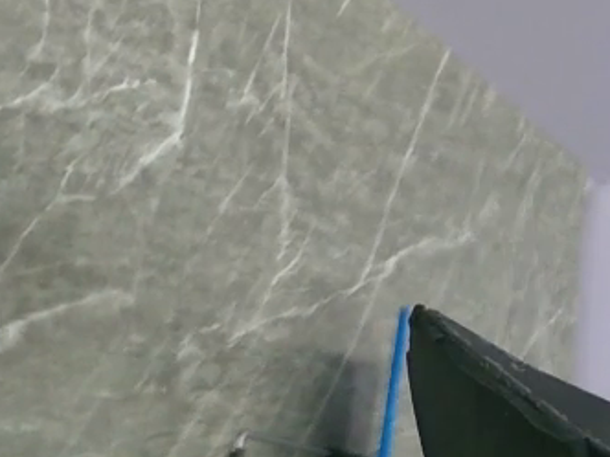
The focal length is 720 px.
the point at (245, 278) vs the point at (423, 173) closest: The point at (245, 278)
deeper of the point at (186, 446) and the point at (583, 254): The point at (583, 254)
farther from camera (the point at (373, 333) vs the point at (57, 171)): The point at (373, 333)
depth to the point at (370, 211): 0.702 metres
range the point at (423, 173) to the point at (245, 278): 0.273 metres
